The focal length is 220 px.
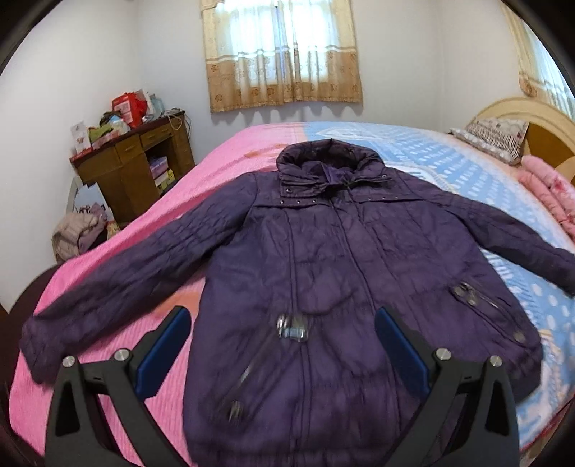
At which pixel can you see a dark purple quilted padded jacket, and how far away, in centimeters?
(316, 273), 23.5 centimeters

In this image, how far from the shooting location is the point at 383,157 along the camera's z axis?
1.978ft

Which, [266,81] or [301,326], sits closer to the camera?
[301,326]

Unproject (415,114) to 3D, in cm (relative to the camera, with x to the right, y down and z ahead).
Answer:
(135.6, -130.5, 160.5)

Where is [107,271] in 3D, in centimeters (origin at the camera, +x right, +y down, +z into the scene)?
(-21.7, 3.3, 21.4)

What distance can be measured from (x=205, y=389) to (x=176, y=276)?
0.146 meters

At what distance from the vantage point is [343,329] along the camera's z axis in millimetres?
179

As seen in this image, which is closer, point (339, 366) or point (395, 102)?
point (339, 366)

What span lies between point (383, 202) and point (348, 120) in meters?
1.878

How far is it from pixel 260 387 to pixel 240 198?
0.285 meters

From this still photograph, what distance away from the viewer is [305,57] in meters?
1.408

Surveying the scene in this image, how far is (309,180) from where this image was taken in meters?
0.401

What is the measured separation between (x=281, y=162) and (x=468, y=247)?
0.370 metres

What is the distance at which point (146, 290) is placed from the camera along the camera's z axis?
0.220 m

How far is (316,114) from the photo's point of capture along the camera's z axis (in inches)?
70.61

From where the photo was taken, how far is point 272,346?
17.2cm

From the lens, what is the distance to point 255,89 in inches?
64.37

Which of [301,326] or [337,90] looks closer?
[301,326]
